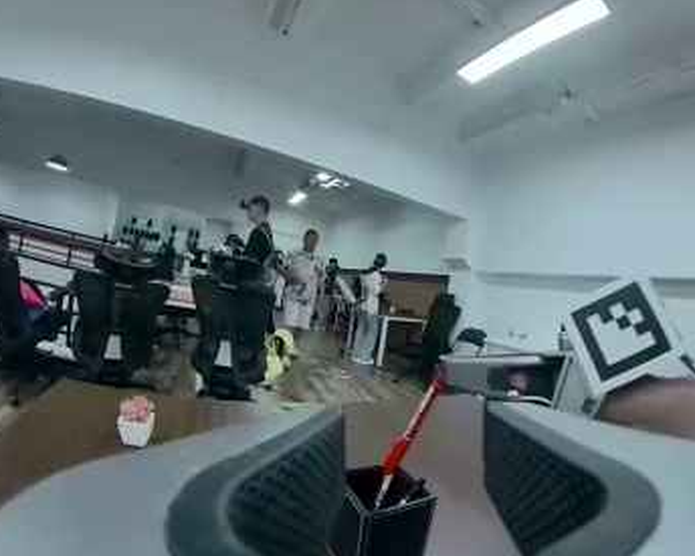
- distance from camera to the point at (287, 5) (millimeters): 2263
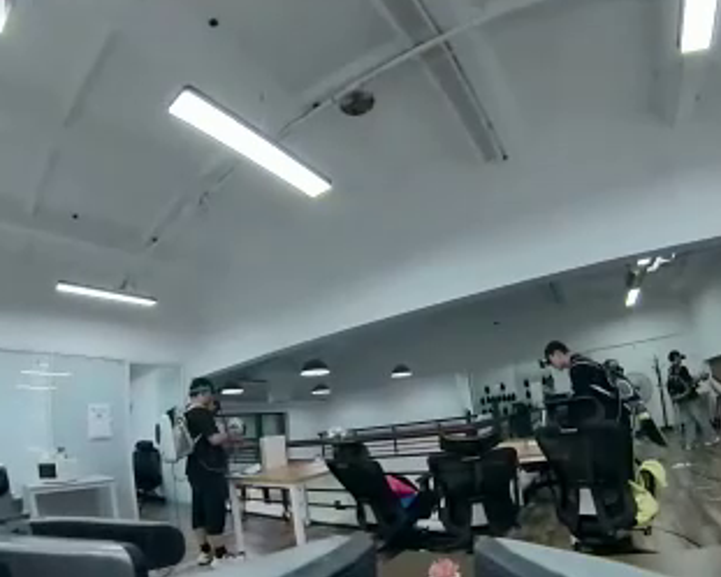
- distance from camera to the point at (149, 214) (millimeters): 4206
